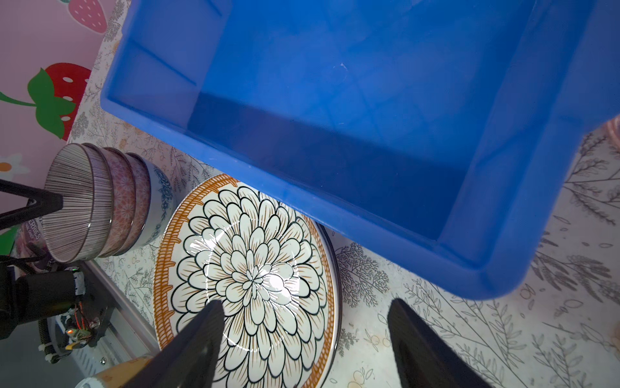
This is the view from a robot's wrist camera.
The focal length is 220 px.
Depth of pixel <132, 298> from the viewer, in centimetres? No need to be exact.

About 32 centimetres.

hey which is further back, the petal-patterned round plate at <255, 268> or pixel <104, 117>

Pixel <104, 117>.

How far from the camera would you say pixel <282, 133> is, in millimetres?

About 244 millimetres.

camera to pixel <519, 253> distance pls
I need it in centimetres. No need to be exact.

About 8 centimetres.

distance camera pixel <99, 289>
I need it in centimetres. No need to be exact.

About 34 centimetres.

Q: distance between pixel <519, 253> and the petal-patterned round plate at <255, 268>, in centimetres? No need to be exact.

About 20 centimetres.

